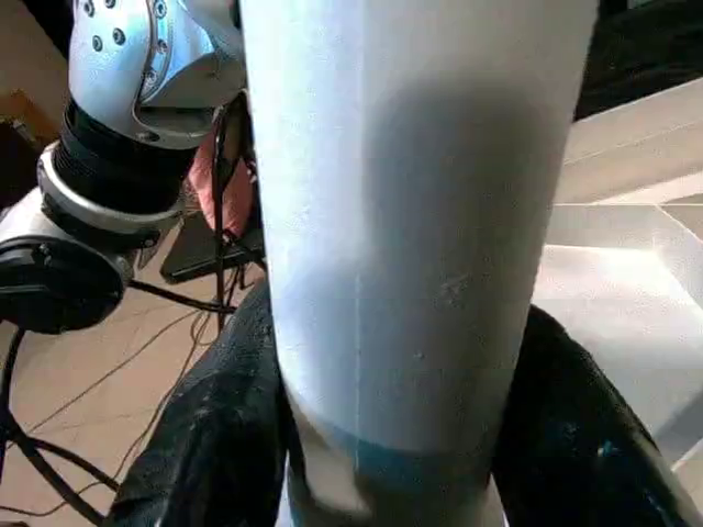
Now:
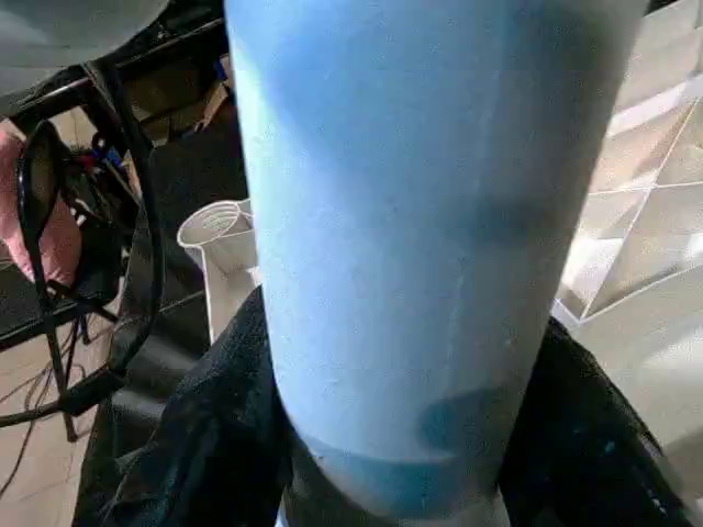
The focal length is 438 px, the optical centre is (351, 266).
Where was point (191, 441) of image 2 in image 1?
on the gripper
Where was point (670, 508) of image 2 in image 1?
on the gripper
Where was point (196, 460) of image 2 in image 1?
on the gripper
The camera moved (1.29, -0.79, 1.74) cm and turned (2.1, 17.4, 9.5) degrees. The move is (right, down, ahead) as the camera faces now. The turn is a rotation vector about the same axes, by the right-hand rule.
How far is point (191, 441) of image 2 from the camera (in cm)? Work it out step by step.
In image 1: it moves with the camera, so can't triangulate
Estimated depth ≈ 5.8 cm
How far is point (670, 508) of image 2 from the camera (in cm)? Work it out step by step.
In image 1: it moves with the camera, so can't triangulate
Estimated depth ≈ 4.9 cm
